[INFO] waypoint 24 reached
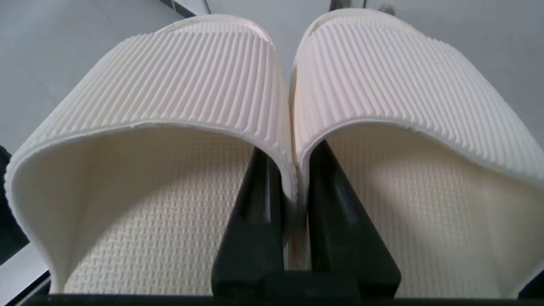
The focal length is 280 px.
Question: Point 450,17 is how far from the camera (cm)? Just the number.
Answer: 22.2

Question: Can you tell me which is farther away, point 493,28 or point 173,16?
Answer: point 173,16

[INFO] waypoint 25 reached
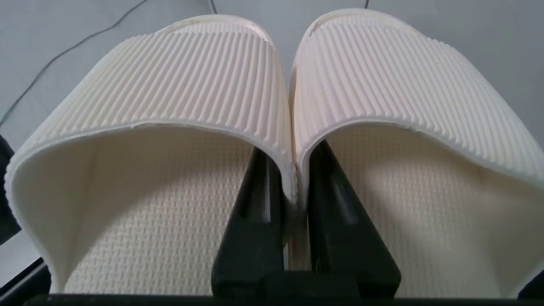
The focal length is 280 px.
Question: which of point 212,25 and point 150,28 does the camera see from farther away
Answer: point 150,28

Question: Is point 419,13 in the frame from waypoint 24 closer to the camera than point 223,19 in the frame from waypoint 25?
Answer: No.

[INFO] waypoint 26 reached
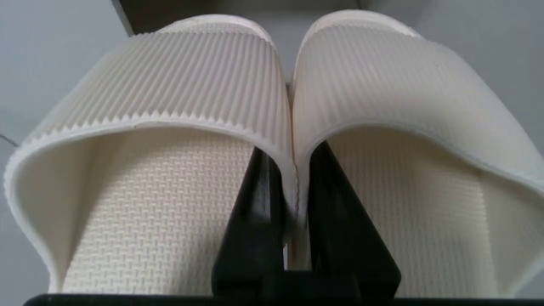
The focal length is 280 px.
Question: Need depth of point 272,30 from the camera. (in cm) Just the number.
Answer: 45.0

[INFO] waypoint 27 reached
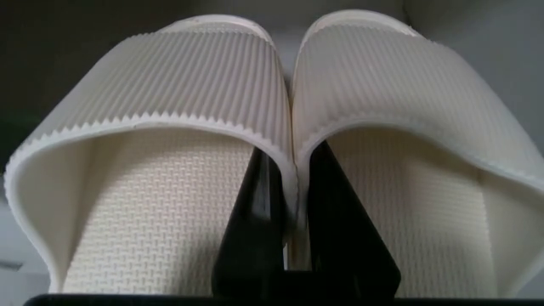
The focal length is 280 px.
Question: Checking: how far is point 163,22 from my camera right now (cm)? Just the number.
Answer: 28.4

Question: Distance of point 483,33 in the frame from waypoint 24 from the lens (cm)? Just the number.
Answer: 21.5

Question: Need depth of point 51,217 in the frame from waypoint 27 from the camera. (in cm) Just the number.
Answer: 10.9

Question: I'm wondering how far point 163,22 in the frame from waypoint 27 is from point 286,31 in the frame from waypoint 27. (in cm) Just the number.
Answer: 12.7

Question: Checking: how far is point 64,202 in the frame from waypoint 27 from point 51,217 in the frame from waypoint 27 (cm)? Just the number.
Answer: 0.8

